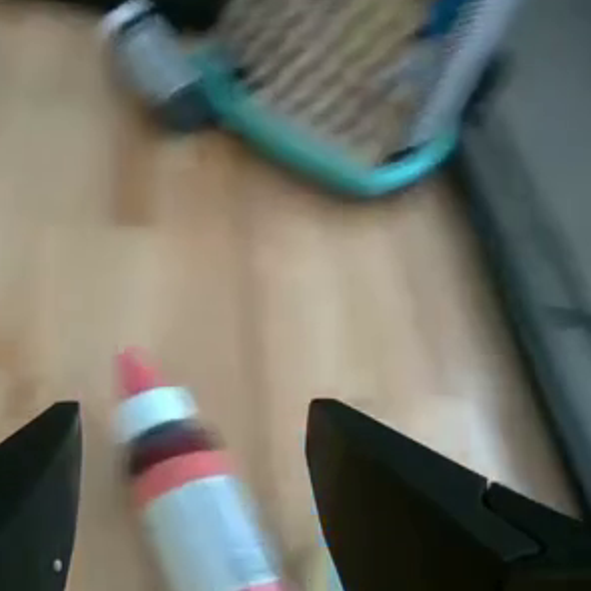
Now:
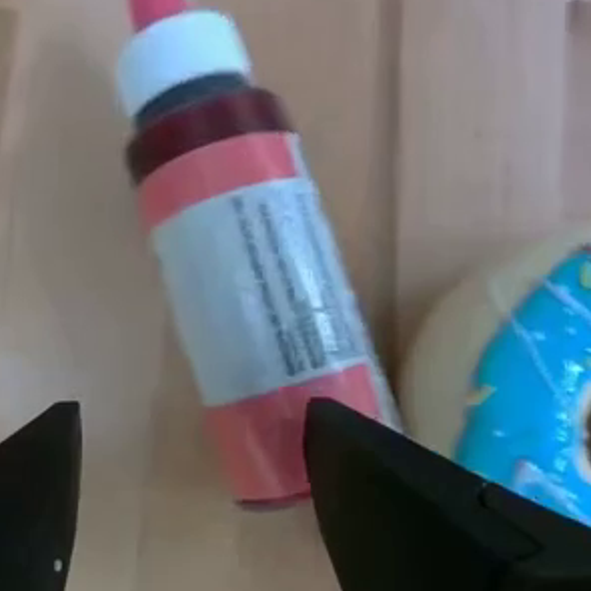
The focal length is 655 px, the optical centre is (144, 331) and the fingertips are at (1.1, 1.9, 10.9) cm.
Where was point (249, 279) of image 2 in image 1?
[206, 528]
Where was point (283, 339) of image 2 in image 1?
[230, 563]
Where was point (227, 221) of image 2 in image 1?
[190, 498]
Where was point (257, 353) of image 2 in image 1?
[217, 571]
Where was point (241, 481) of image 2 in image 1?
out of view
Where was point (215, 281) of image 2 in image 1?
[185, 531]
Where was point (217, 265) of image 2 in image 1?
[186, 522]
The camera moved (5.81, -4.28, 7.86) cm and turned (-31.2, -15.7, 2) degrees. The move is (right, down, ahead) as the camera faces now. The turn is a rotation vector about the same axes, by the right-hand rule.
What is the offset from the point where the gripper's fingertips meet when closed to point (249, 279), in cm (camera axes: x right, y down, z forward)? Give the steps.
Match in image 1: (206, 528)
Lens distortion: small
Corrected for the turn = (206, 528) rotated by (31.2, 15.7, -2) degrees = (400, 155)
Disparity in x = 400 - 249 = 151 px
Pixels from centre = 400 - 144 = 256 px
Depth = (focal length * move right - pixels from centre * move ahead) / disparity = (655 * 5.81 - 256 * 7.86) / 151 = (3805.55 - 2012.16) / 151 = 1793.39 / 151 = 11.9 cm
Right of the camera = (x - centre x) * depth / focal length = (249 - 144) * 11.9 / 655 = 1.9 cm
Down from the camera = (y - centre y) * depth / focal length = (279 - 331) * 11.9 / 655 = -0.9 cm
From the fingertips = (right, down, depth) - fingertips = (1.9, -0.9, 11.9) - (1.1, 1.9, 10.9) = (0.8, -2.8, 1.0) cm
Between the fingers? no
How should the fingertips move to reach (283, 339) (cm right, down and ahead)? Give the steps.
Match in image 1: (230, 563)
Lens distortion: small
Corrected for the turn = (230, 563) rotated by (31.2, 15.7, -2) degrees = (424, 190)
Disparity in y = 190 - 339 = -149 px
Pixels from centre = 190 - 331 = -141 px
Depth = (focal length * move down - pixels from centre * move ahead) / disparity = (655 * (-4.28) - (-141) * 7.86) / (-149) = (-2803.4 - (-1108.26)) / (-149) = -1695.14 / (-149) = 11.4 cm
Right of the camera = (x - centre x) * depth / focal length = (283 - 144) * 11.4 / 655 = 2.4 cm
Down from the camera = (y - centre y) * depth / focal length = (339 - 331) * 11.4 / 655 = 0.1 cm
From the fingertips = (right, down, depth) - fingertips = (2.4, 0.1, 11.4) - (1.1, 1.9, 10.9) = (1.3, -1.8, 0.5) cm
Between the fingers? maybe
